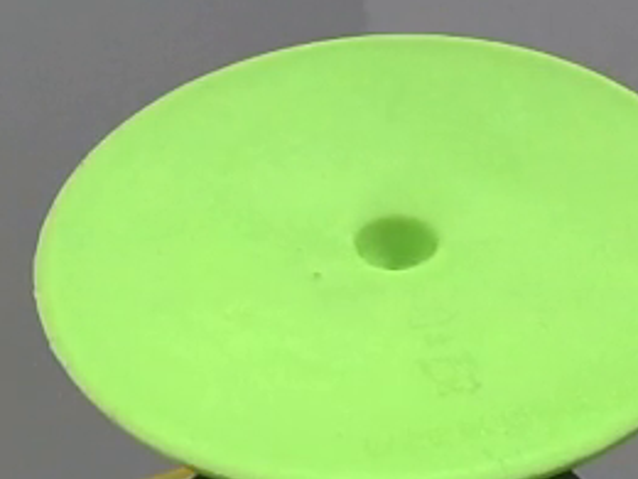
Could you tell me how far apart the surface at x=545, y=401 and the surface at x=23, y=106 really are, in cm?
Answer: 58.1 cm
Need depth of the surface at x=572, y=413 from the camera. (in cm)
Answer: Roughly 8.7 cm.
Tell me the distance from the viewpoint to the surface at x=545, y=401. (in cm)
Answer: Its depth is about 8.8 cm.
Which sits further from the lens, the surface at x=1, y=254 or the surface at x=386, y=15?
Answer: The surface at x=386, y=15 is further away.
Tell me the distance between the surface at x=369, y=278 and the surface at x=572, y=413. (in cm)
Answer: My estimate is 2.7 cm.
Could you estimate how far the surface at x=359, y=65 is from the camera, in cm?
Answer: It's about 13.0 cm away.
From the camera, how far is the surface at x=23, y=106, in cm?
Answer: That's 62.4 cm.
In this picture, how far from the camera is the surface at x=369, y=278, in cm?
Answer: It's 10.3 cm away.
